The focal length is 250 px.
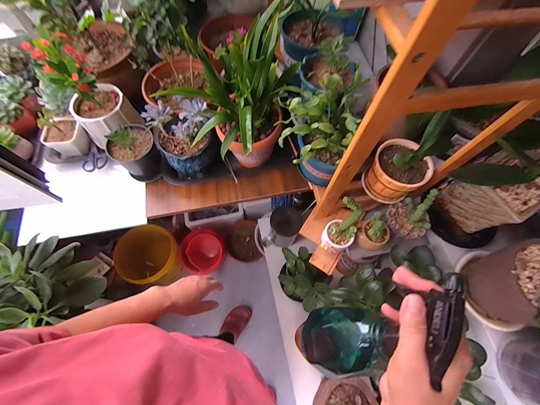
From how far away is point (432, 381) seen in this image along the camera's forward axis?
199 mm

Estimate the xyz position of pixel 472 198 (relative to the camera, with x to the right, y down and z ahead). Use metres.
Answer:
(0.388, -0.008, 0.471)

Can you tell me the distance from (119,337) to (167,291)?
189 millimetres

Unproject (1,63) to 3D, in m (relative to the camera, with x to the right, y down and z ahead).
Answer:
(-0.677, -0.349, 0.620)

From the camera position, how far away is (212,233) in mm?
1231

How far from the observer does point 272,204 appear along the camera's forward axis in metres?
1.048

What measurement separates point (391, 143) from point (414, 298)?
1.215ft

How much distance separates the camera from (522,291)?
0.388 meters

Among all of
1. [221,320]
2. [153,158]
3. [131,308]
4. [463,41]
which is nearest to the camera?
[131,308]

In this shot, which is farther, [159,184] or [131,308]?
[159,184]

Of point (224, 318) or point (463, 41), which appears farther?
point (224, 318)

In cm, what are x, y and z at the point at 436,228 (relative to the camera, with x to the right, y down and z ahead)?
(39.4, 6.1, 58.2)

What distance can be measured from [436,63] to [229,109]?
416 mm

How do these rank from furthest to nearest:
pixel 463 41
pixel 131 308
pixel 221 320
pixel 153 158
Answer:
pixel 221 320 > pixel 153 158 > pixel 463 41 > pixel 131 308

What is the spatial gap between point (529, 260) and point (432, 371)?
1.185ft

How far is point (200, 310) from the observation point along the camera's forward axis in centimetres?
48.2

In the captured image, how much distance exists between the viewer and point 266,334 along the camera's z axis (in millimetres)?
1219

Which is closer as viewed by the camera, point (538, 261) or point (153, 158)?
point (538, 261)

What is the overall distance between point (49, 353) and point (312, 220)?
52.1cm

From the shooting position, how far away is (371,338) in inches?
10.20

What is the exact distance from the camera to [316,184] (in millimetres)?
559

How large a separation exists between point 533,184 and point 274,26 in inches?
20.85

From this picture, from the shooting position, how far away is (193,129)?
0.541m
